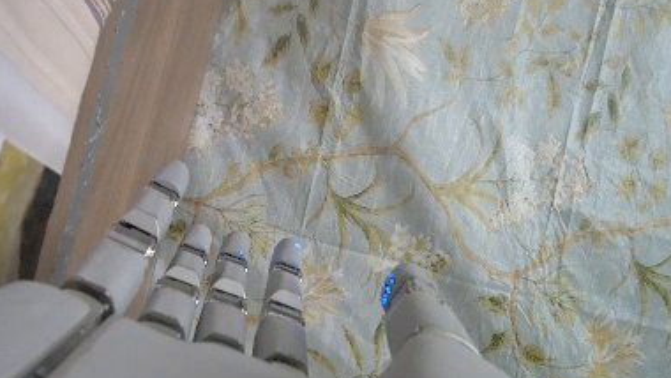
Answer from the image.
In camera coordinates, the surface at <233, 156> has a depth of 0.514 m.
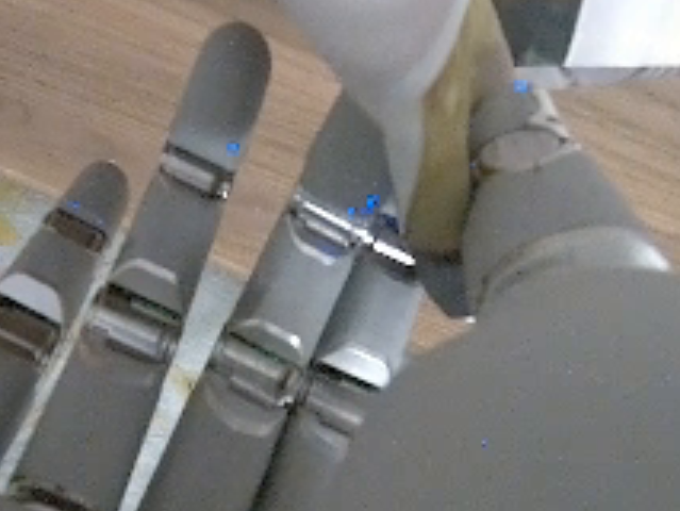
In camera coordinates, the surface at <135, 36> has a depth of 0.360 m.
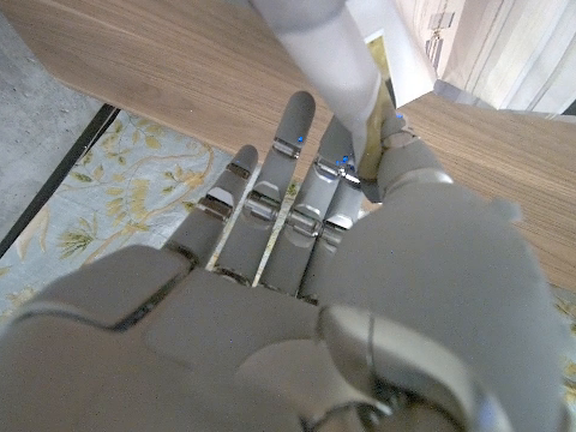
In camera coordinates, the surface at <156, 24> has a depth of 0.358 m.
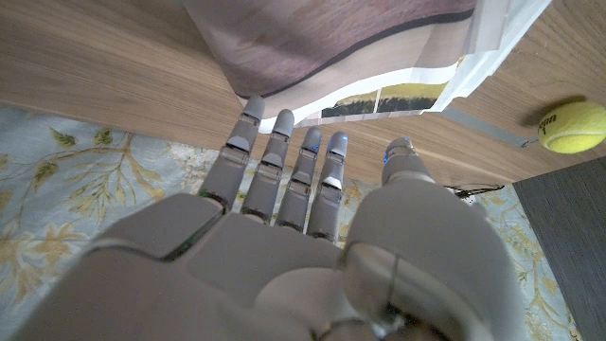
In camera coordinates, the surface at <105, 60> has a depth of 0.249 m.
